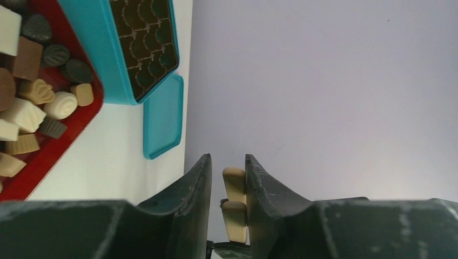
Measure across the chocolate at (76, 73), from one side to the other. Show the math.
True size ≈ 2.6 cm
Edge pixels: (76, 59), (76, 82)
Apparent size = 82 − 59 = 23 px
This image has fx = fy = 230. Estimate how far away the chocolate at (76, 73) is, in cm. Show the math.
Depth = focal length × true size ÷ apparent size = 230 × 2.6 ÷ 23 = 26.0 cm
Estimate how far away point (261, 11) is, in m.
0.693
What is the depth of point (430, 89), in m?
0.659
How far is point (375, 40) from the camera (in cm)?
66.1
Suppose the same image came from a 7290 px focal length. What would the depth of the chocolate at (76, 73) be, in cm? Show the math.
Depth = focal length × true size ÷ apparent size = 7290 × 2.6 ÷ 23 = 824.1 cm
